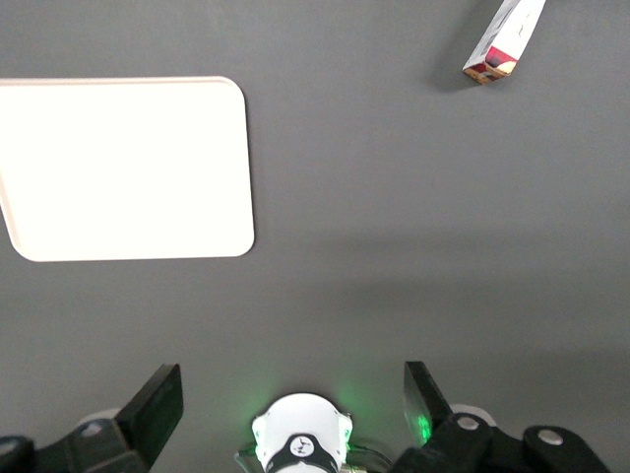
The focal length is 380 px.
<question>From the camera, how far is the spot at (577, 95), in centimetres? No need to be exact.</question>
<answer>53 cm</answer>
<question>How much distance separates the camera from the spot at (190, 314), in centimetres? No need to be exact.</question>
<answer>64 cm</answer>
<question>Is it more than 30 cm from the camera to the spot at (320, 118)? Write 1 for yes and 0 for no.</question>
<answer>1</answer>
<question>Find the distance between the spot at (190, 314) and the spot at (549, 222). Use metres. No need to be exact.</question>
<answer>0.60 m</answer>
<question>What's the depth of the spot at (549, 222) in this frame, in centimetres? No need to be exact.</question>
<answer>59 cm</answer>
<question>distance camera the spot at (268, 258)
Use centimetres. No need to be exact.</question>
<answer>61 cm</answer>
